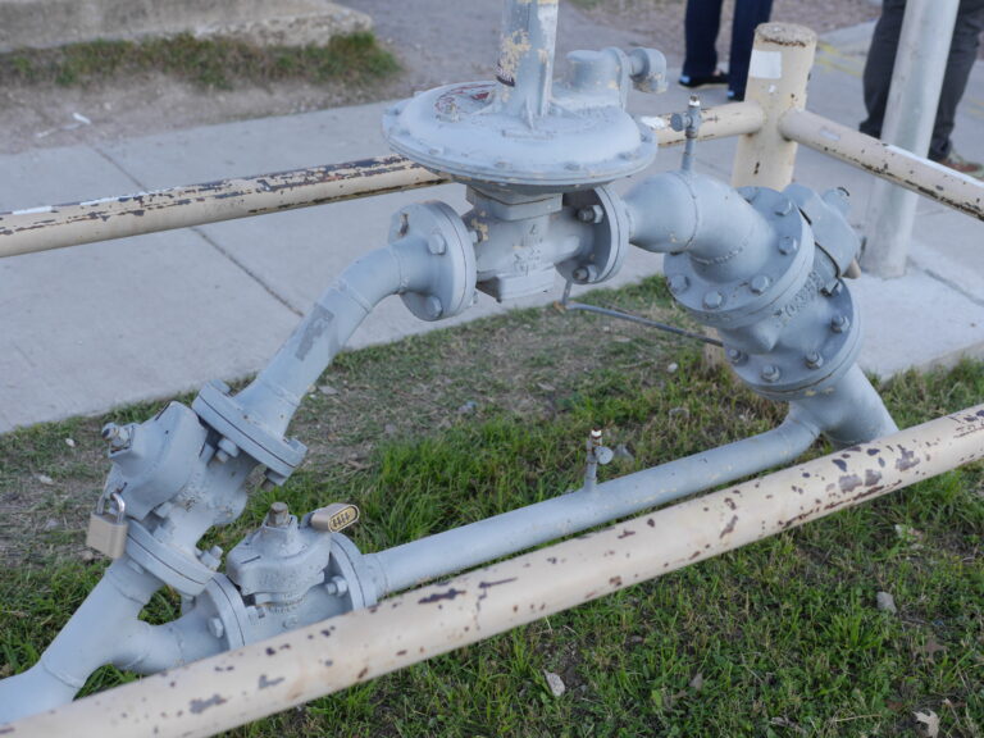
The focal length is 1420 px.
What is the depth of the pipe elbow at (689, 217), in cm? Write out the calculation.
Opposite edges: (626, 194), (767, 247)
Actual size: about 22.1 cm
Size in pixels = sqrt((767 - 626)^2 + (247 - 194)^2) = 151 px
Depth = focal length * actual size / size in pixels = 1420 * 22.1 / 151 = 207.8 cm
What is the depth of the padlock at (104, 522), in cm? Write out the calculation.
Opposite edges: (113, 492), (103, 556)
Actual size: about 8.0 cm
Size in pixels = sqrt((113 - 103)^2 + (556 - 492)^2) = 65 px
Depth = focal length * actual size / size in pixels = 1420 * 8.0 / 65 = 174.8 cm
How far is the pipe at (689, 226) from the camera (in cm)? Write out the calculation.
Opposite edges: (628, 192), (768, 255)
Actual size: about 22.5 cm
Size in pixels = sqrt((768 - 628)^2 + (255 - 192)^2) = 154 px
Depth = focal length * actual size / size in pixels = 1420 * 22.5 / 154 = 207.5 cm
